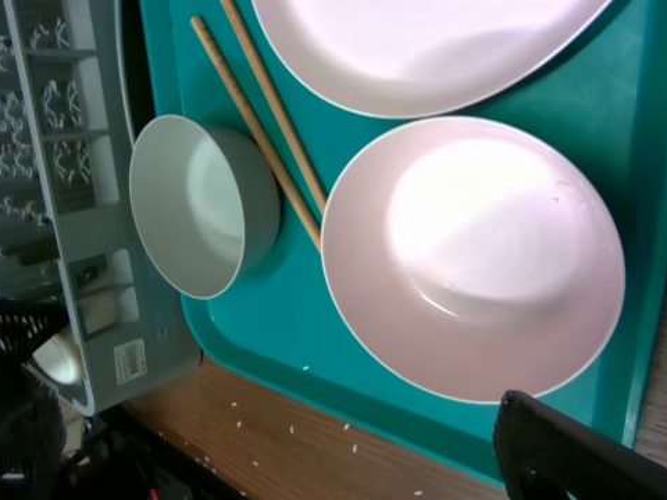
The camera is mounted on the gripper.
<question>Give me the side offset to the white bowl at (473,254), measured from the fingertips. In inches, please. A rough figure will do. Don't use digits.</question>
<answer>Right four inches.</answer>
<question>Relative to the gripper, how far over to the left or right is the dish rack at (72,250)? In inches, please. A rough figure will do. Don't use digits.</question>
<answer>Left six inches.</answer>
<question>Question for the scene: gripper goes 9 inches ahead in its facing direction — is the white bowl at (473,254) still beyond it?</question>
<answer>No.</answer>
<question>What is the remaining forward travel for the fingers to reach the dish rack at (72,250)? In inches, please. A rough figure will do. Don't use digits.</question>
<answer>Eight inches.</answer>
